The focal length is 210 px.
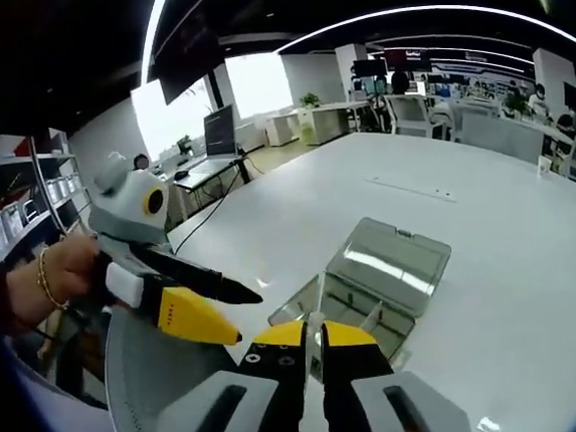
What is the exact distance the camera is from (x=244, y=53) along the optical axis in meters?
4.038

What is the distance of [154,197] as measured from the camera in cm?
16.5

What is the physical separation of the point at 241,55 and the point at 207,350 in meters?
5.736

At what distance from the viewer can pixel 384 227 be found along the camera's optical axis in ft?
1.060

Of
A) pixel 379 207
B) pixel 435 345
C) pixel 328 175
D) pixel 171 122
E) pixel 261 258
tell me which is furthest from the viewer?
pixel 171 122

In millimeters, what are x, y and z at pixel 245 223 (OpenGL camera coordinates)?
(-123, -21, -611)

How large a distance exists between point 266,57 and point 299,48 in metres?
1.011

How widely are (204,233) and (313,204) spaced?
34.8 centimetres

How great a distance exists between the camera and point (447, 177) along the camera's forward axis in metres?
0.530

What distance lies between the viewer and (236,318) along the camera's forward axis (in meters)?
0.333

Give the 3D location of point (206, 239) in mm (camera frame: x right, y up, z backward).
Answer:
(-244, -68, -598)

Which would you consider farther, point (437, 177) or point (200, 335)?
point (437, 177)

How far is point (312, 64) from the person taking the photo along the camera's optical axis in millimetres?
4964

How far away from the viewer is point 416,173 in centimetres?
59.7

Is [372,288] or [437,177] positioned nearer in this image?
[372,288]

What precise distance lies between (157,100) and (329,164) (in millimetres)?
4474

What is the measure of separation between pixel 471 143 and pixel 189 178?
1.412m

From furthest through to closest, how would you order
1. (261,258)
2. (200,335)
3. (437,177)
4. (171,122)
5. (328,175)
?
(171,122) → (328,175) → (437,177) → (261,258) → (200,335)

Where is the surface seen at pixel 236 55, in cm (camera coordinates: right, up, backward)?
(-134.6, 393.1, -398.0)

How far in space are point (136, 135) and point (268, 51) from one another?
3.775 m

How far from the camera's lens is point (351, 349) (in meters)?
0.072

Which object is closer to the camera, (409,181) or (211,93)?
(409,181)

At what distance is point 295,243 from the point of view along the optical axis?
1.535ft
